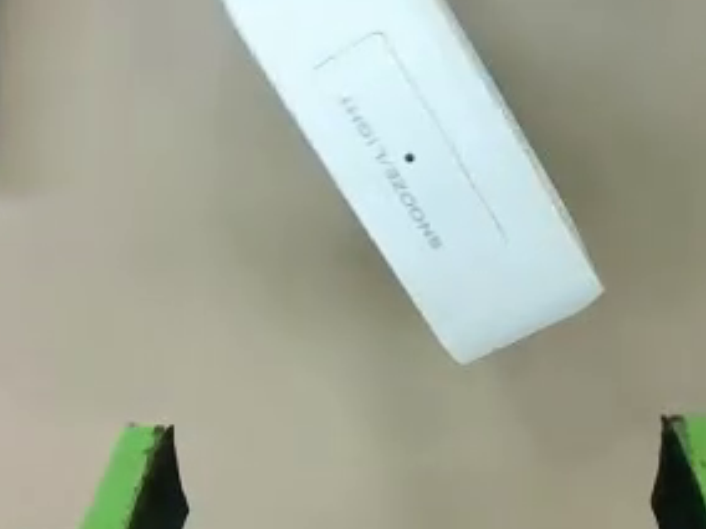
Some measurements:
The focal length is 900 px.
The estimated distance from the surface at (x=560, y=103) to the surface at (x=560, y=31) is 2.5 centimetres.
From where the picture was taken, the surface at (x=359, y=507) is about 36.1 centimetres away.
When the surface at (x=73, y=453) and the surface at (x=560, y=31) are compared by camera distance, the farther is the surface at (x=73, y=453).
